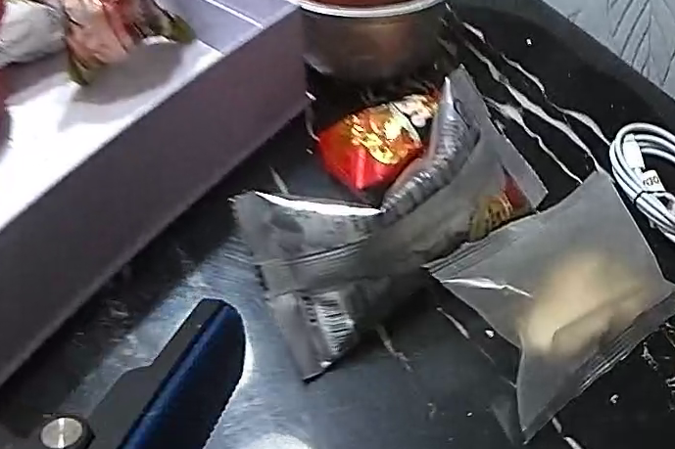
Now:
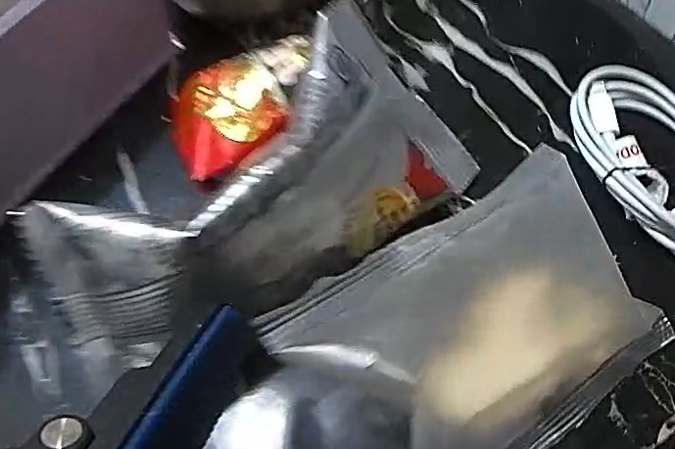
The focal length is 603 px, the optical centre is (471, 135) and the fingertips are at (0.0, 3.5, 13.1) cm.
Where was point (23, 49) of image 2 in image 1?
[206, 91]
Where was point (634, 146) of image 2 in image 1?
[655, 177]
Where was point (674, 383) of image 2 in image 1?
out of view
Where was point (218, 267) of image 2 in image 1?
[390, 238]
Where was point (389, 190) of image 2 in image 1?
[495, 197]
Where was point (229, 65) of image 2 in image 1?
[374, 111]
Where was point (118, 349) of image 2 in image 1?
[303, 300]
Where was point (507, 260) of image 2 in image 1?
[572, 245]
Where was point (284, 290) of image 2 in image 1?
[430, 255]
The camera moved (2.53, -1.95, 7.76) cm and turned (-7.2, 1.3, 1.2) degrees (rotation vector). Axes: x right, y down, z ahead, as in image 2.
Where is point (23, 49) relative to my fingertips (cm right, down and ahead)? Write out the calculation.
In image 1: (206, 91)
Lens distortion: too large to triangulate
Depth ≈ 14.4 cm
Right of the camera ≈ -13.6 cm
Down from the camera ≈ -2.6 cm
Offset = (right, down, depth) - fingertips = (-13.6, -2.6, 14.4) - (0.0, 3.5, 13.1) = (-13.6, -6.1, 1.3) cm
If I closed now, would that point be between the fingertips? no
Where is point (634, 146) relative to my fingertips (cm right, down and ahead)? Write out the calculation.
In image 1: (655, 177)
Lens distortion: small
With the camera's turn undone = (655, 177) rotated by (7.2, -1.3, -1.2) degrees = (640, 97)
Disparity in y = 97 - 146 = -49 px
Pixels from centre = 97 - 135 = -38 px
Depth = (focal length × move down - pixels from centre × move ahead) / disparity = (603 × (-1.95) - (-38) × 7.76) / (-49) = (-1175.85 - (-294.88)) / (-49) = -880.97 / (-49) = 18.0 cm
Right of the camera = (x - centre x) × depth / focal length = (634 - 471) × 18.0 / 603 = 4.9 cm
Down from the camera = (y - centre y) × depth / focal length = (146 - 135) × 18.0 / 603 = 0.3 cm
Offset = (right, down, depth) - fingertips = (4.9, 0.3, 18.0) - (0.0, 3.5, 13.1) = (4.9, -3.2, 4.9) cm
If I closed now, would that point be between the fingertips? no
